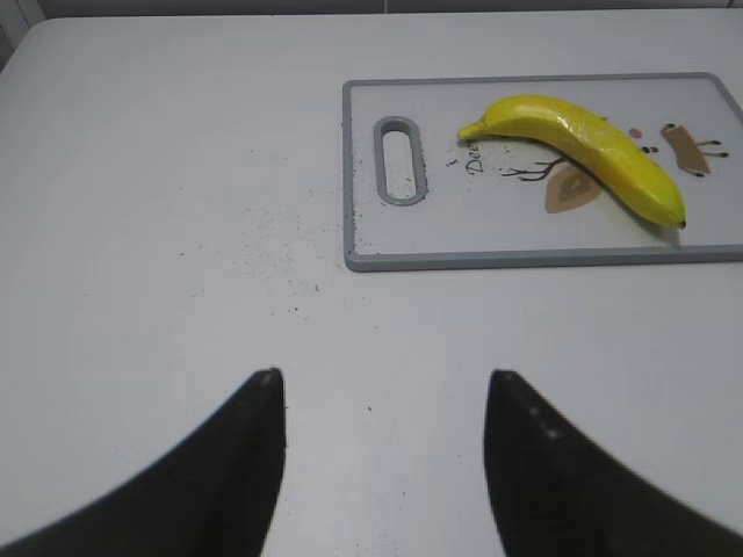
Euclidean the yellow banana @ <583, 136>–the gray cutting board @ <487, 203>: 9 cm
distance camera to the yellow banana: 45 cm
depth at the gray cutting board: 45 cm
